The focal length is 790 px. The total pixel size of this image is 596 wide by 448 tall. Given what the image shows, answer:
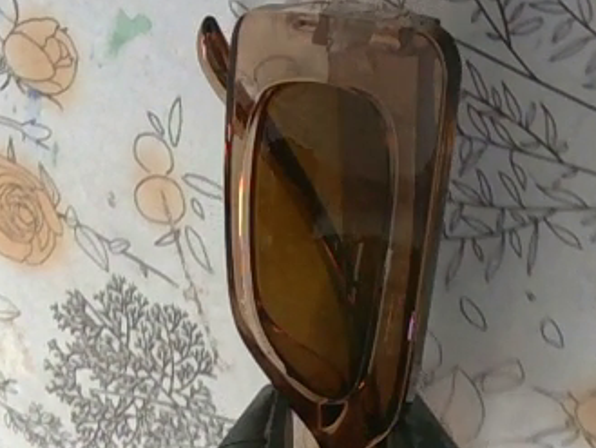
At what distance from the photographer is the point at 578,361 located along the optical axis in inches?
5.72

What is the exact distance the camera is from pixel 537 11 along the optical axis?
0.13 metres

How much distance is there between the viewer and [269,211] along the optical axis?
12.3cm

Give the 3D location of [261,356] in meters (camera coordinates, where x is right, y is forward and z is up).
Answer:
(-0.006, 0.128, -0.022)

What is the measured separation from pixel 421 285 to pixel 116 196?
86mm

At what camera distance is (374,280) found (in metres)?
0.12

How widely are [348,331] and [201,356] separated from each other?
70 millimetres

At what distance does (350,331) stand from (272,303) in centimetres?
1.3

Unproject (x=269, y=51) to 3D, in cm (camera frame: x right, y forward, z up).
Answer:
(-0.4, 12.0, 2.5)

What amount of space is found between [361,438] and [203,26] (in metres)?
0.08

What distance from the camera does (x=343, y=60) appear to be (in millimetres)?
114

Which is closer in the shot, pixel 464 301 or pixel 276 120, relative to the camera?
pixel 276 120

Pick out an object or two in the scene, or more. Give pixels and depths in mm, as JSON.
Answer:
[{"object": "sunglasses", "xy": [334, 222], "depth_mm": 120}]

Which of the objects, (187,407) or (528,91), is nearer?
(528,91)

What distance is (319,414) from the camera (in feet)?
0.41

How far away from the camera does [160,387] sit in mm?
193

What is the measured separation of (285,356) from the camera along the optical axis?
126 mm

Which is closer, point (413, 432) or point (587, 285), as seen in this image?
point (413, 432)
